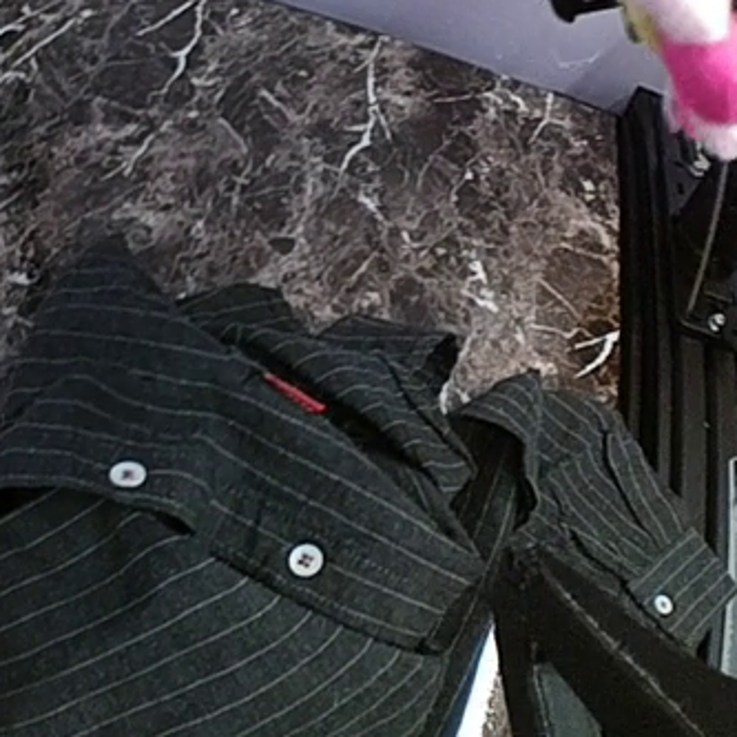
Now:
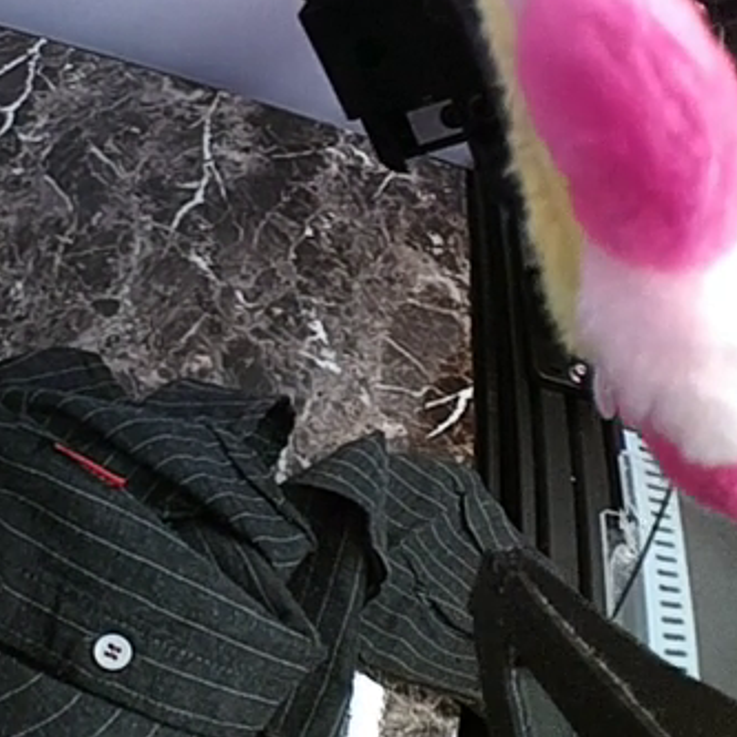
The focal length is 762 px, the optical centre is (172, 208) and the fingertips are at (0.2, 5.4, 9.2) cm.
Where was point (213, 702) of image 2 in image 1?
[388, 608]
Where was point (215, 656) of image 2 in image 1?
[394, 566]
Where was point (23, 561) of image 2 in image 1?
[230, 478]
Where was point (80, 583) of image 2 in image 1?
[280, 498]
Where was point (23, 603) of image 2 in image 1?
[228, 516]
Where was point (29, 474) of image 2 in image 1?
[240, 401]
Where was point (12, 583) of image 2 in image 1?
[219, 498]
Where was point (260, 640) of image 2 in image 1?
[432, 553]
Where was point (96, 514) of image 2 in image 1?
[298, 436]
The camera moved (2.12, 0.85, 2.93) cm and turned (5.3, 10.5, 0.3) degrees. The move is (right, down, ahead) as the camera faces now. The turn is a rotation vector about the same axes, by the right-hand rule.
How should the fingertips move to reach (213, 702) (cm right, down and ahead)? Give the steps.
Same point in image 1: (388, 608)
Lens distortion: too large to triangulate
Depth ≈ 20.0 cm
Right of the camera ≈ 1.3 cm
Down from the camera ≈ 15.2 cm
Offset = (right, down, depth) - fingertips = (1.3, 15.2, 20.0) - (0.2, 5.4, 9.2) = (1.1, 9.8, 10.8) cm
Would closing now pinch that exact spot? no
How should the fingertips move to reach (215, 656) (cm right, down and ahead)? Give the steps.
Same point in image 1: (394, 566)
Lens distortion: too large to triangulate
Depth ≈ 20.7 cm
Right of the camera ≈ 1.3 cm
Down from the camera ≈ 13.8 cm
Offset = (right, down, depth) - fingertips = (1.3, 13.8, 20.7) - (0.2, 5.4, 9.2) = (1.1, 8.4, 11.5) cm
Would closing now pinch that exact spot? no
